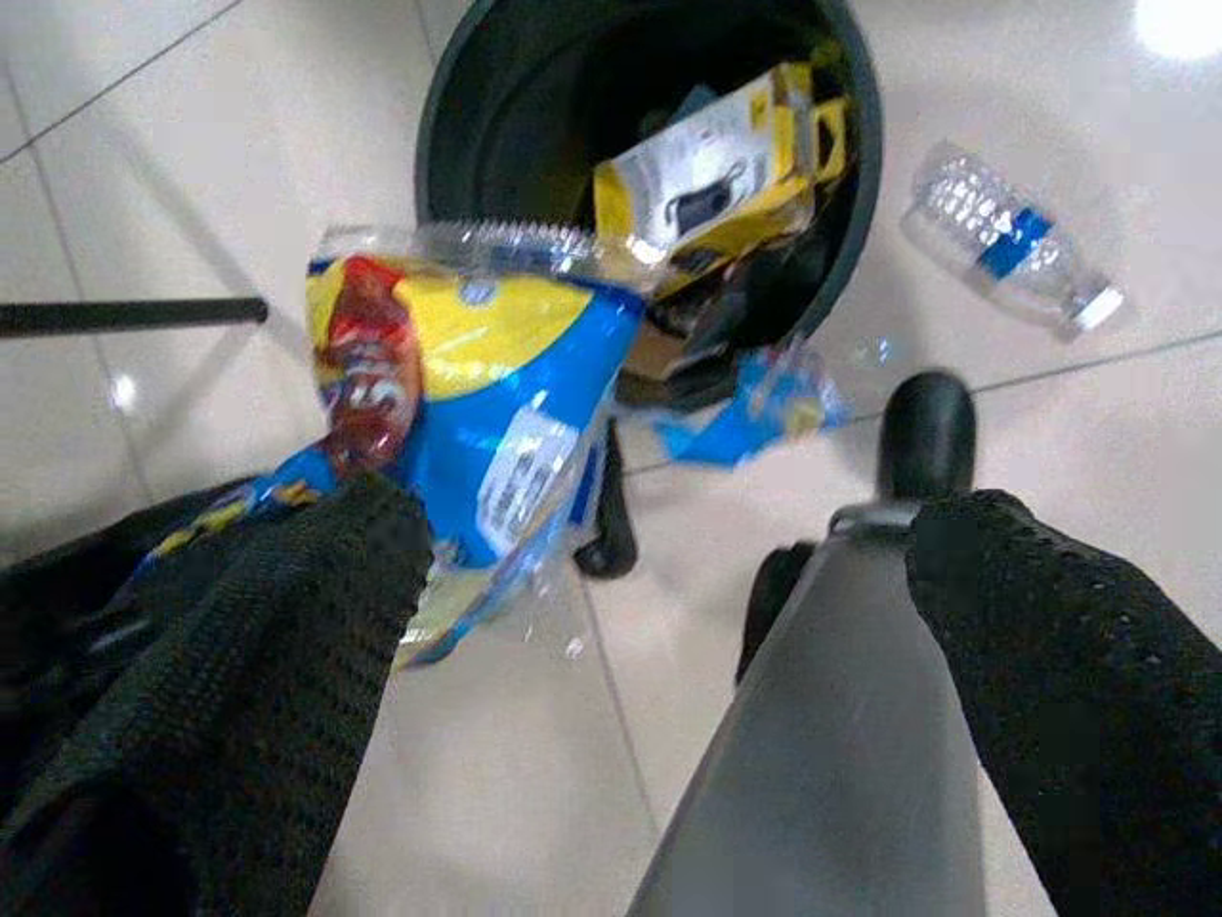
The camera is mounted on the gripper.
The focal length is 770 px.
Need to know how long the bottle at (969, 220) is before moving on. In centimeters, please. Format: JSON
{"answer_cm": 16.4}
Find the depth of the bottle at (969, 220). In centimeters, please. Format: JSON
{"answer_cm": 54.9}
